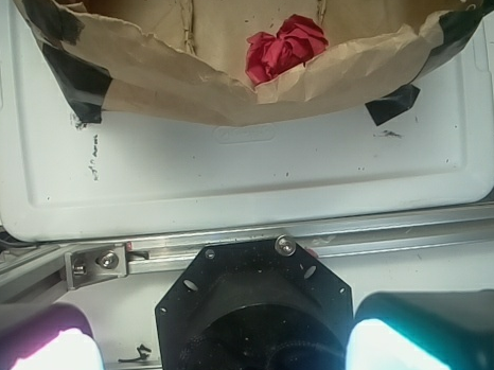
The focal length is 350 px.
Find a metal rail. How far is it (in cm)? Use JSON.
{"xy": [175, 250], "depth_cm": 29.6}
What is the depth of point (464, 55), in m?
0.268
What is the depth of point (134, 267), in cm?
30.0
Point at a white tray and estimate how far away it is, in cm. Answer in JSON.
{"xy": [239, 171], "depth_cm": 28.3}
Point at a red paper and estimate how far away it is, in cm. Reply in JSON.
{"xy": [283, 48], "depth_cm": 24.0}
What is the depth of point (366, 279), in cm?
29.1
